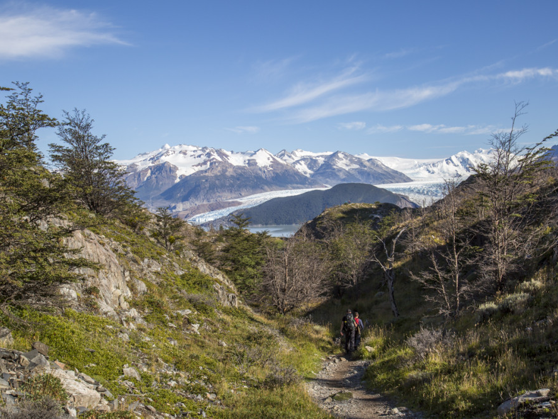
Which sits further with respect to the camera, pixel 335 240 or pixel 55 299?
pixel 335 240

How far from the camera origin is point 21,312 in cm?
782

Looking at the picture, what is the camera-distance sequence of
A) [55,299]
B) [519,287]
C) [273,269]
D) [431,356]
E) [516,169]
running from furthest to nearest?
1. [273,269]
2. [516,169]
3. [519,287]
4. [431,356]
5. [55,299]

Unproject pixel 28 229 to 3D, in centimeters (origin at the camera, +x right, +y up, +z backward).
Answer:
(-638, -53, -820)

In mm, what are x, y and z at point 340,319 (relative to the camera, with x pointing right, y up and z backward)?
(5671, -10162, -28327)

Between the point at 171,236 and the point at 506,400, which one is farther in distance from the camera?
the point at 171,236

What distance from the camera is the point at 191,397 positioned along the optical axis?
27.1ft

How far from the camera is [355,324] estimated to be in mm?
16293

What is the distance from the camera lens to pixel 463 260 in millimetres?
26529

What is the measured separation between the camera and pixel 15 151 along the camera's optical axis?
28.4 ft

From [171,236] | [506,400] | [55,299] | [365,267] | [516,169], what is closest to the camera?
[506,400]

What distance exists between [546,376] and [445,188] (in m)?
12.8

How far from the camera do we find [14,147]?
1015cm

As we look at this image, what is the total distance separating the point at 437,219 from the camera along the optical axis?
146ft

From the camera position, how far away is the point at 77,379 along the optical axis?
6.29m

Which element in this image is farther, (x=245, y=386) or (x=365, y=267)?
(x=365, y=267)

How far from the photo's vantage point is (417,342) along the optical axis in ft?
38.0

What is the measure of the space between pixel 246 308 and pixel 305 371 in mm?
11460

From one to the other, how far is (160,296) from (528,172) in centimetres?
1964

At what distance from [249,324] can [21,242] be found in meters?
12.9

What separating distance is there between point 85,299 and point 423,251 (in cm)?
3469

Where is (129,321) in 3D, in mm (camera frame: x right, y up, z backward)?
(-5373, -4039, -11451)

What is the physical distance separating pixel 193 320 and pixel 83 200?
47.1 feet
